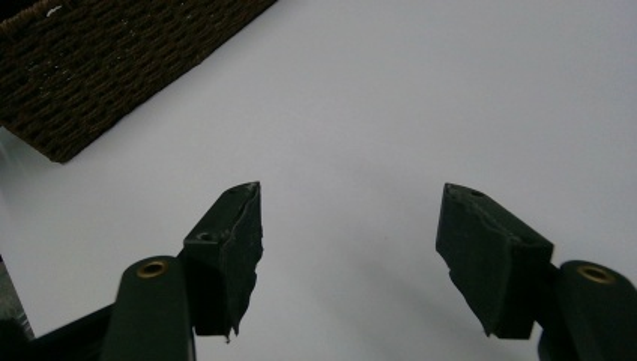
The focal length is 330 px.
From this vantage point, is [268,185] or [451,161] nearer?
[451,161]

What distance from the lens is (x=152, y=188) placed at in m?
0.289

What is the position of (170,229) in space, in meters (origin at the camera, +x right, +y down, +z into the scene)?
(-0.116, 0.038, 0.256)

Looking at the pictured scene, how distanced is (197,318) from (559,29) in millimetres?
332

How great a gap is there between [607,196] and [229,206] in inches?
8.08

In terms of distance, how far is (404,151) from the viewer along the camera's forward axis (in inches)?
9.32

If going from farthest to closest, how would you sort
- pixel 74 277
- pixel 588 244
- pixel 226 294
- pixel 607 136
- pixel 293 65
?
1. pixel 293 65
2. pixel 74 277
3. pixel 607 136
4. pixel 588 244
5. pixel 226 294

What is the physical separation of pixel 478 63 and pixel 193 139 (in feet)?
0.864

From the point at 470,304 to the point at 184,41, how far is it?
1.332ft

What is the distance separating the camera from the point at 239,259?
79 mm

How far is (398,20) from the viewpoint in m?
0.336

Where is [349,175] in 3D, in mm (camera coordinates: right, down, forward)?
(23, -4, 238)

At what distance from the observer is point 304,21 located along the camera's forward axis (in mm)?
392

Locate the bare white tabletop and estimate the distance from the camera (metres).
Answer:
[419, 97], 0.265 metres

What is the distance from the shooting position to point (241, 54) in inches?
15.27

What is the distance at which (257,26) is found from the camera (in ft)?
1.378

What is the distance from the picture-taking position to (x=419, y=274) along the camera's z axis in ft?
0.602

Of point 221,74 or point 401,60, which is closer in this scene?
point 401,60
